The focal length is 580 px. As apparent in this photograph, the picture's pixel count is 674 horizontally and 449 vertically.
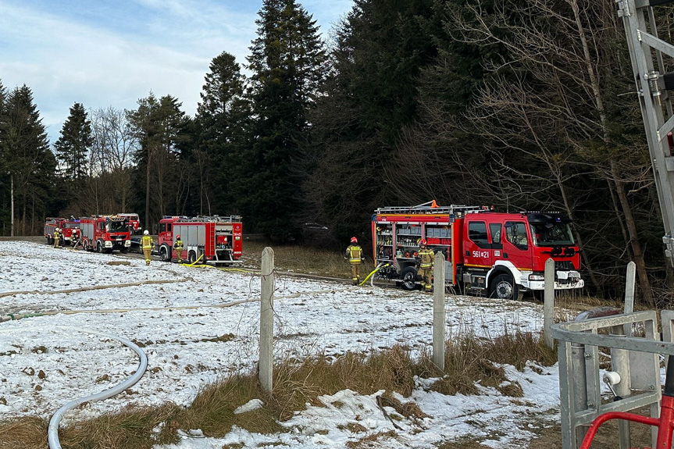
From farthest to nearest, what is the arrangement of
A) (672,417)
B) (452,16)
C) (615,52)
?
(452,16) > (615,52) > (672,417)

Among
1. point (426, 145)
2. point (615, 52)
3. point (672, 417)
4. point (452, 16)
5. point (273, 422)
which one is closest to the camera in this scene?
point (672, 417)

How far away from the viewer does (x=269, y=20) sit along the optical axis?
50.4 meters

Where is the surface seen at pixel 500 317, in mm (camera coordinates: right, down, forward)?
(3337, 1900, 11758)

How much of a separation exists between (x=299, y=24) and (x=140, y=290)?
3987cm

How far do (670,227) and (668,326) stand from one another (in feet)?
2.04

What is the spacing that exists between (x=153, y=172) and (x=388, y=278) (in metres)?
49.6

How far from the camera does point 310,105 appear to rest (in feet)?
160

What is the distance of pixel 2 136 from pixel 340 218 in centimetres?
5115

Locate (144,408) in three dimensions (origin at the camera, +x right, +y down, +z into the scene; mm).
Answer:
(-1676, 1601, 5016)

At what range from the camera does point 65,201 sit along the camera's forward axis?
248ft

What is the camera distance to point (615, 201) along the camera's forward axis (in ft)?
63.8

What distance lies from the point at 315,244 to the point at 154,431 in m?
42.3

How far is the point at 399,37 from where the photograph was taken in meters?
31.7

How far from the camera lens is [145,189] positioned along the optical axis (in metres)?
66.6

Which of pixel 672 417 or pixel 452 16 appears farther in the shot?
pixel 452 16

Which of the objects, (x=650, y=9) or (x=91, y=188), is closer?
(x=650, y=9)

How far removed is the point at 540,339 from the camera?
28.1 feet

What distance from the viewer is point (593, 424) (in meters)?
3.03

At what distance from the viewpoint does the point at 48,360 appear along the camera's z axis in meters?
6.73

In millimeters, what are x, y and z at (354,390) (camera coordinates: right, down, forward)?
(190, 1751, 6082)

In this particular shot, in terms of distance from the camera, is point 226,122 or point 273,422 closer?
point 273,422

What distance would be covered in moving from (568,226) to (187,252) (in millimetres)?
19617
